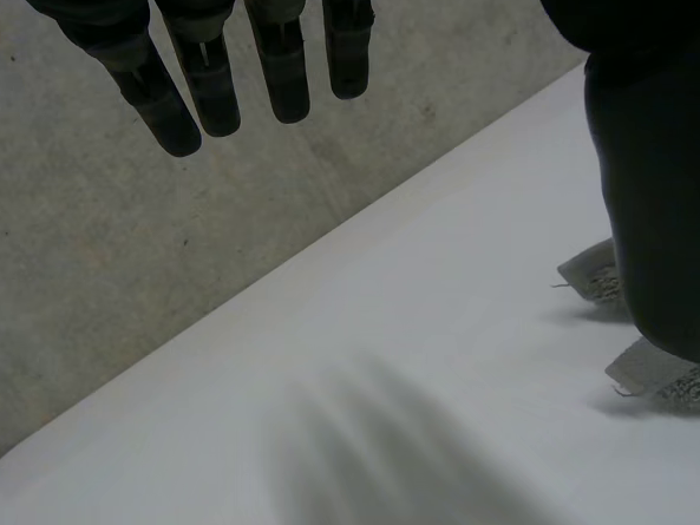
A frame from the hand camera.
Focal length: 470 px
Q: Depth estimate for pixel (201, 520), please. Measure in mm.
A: approximately 277mm
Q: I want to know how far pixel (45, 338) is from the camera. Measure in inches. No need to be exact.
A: approximately 23in
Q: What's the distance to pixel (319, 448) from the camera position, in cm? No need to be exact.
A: approximately 28cm
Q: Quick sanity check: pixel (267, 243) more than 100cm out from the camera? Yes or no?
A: no
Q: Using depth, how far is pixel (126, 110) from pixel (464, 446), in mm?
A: approximately 560mm
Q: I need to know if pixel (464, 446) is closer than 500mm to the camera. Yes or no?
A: yes
